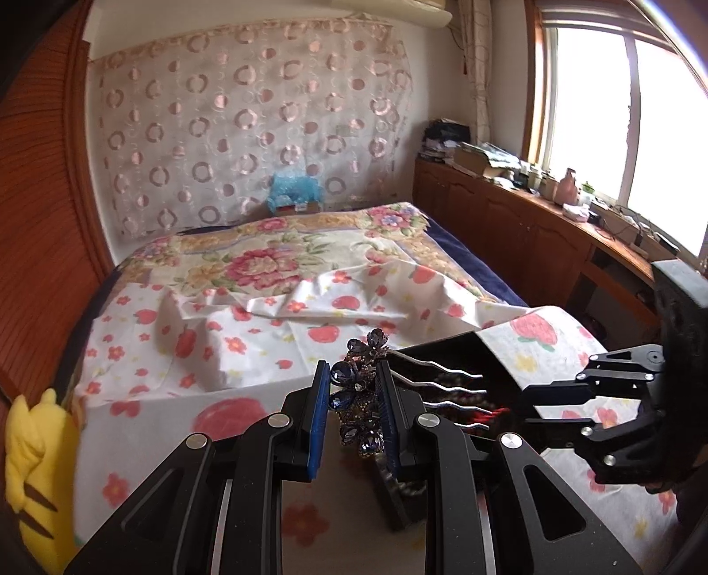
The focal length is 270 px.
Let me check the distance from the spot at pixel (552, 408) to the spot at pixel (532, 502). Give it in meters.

0.255

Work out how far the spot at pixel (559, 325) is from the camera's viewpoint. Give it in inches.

12.7

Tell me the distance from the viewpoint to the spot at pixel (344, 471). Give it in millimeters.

183

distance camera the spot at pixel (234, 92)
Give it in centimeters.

124.6

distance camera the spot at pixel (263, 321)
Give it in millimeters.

698

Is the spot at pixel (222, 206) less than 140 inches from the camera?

yes

